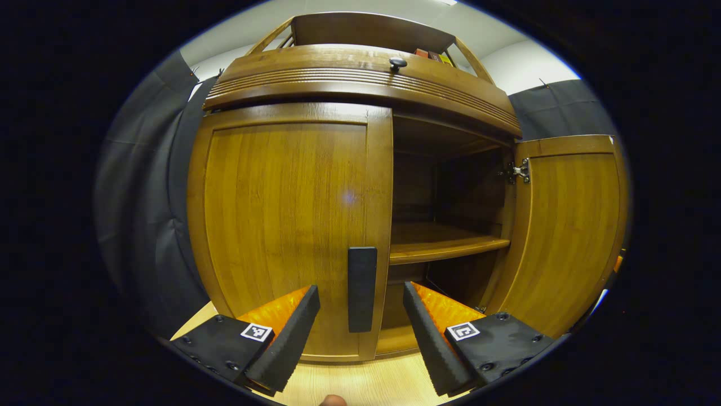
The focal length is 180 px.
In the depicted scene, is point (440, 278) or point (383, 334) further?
point (440, 278)

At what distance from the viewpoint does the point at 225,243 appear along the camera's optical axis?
0.190 m

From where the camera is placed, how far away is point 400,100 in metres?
0.200

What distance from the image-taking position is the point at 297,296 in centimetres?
12.1

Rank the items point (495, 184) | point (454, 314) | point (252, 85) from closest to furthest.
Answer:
point (454, 314) → point (252, 85) → point (495, 184)

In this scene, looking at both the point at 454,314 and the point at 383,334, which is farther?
the point at 383,334

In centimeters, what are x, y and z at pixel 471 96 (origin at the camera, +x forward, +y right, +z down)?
(21.5, 19.7, -22.0)

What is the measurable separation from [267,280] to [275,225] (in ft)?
0.304

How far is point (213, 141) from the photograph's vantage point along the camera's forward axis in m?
0.171

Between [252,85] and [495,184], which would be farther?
[495,184]

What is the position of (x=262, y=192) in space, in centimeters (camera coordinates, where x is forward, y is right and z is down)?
(19.4, -11.7, -1.9)

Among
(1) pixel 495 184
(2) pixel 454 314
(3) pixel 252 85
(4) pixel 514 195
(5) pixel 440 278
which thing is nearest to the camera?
(2) pixel 454 314

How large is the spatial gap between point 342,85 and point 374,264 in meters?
0.253

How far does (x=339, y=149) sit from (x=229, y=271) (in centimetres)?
24.6

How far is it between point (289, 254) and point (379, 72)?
1.022ft

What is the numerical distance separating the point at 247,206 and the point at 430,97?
0.987 feet

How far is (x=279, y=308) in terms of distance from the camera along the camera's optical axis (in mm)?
96

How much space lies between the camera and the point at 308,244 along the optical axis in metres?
0.209

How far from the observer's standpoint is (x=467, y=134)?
0.253 metres

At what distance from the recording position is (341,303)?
0.220 m

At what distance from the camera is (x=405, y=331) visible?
0.338 meters

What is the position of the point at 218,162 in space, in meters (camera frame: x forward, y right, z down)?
(0.178, -0.186, -0.065)

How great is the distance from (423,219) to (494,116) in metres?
0.487
